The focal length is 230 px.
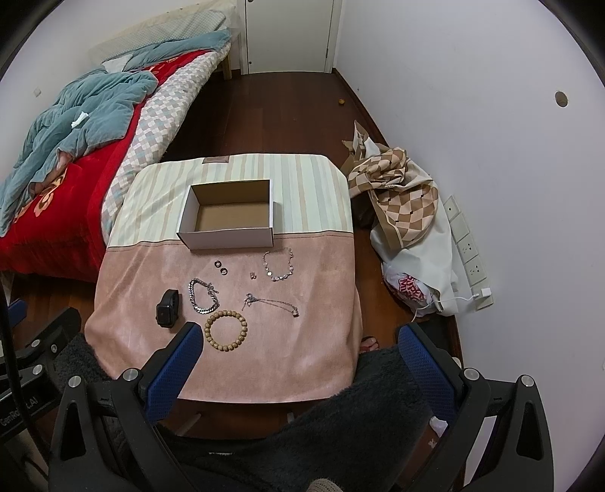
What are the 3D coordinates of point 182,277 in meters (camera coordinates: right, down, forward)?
(-0.237, 0.042, 0.424)

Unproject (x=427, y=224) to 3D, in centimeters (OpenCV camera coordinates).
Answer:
(46.2, -11.6, 75.7)

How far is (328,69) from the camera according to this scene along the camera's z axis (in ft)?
6.121

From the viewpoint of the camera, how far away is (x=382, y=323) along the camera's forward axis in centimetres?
84.7

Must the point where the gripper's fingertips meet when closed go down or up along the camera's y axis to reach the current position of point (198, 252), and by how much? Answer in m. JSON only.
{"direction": "up", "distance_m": 0.045}

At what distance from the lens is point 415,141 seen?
0.949 m

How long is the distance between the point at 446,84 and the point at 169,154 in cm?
154.2

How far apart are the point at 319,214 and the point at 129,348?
50.0 centimetres

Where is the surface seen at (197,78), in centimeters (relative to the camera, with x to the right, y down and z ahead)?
(-56.7, -98.0, 90.4)

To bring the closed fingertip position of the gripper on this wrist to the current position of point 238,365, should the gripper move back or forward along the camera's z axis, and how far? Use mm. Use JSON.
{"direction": "forward", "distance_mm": 233}

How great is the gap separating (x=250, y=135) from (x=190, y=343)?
58.25 inches

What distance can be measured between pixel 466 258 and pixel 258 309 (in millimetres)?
766

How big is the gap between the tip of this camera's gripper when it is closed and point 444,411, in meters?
0.089

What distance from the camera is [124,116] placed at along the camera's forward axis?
0.555 metres

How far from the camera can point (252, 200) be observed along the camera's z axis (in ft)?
1.647

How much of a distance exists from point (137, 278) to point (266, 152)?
106.0 centimetres

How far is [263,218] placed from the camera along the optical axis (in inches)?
19.39

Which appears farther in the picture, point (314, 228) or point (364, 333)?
point (364, 333)

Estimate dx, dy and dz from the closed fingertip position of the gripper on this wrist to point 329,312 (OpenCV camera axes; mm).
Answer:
(51, 64, 287)

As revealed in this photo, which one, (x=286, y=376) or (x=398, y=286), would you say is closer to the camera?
(x=286, y=376)

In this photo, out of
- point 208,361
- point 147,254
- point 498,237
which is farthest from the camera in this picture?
point 498,237

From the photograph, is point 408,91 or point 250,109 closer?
point 408,91

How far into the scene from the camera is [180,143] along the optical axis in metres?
1.254

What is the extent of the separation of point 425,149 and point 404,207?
0.351 m

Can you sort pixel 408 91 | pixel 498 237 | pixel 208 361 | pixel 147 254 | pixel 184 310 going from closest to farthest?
pixel 208 361 → pixel 184 310 → pixel 147 254 → pixel 498 237 → pixel 408 91

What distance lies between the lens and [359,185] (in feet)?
2.636

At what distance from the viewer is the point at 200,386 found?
337 mm
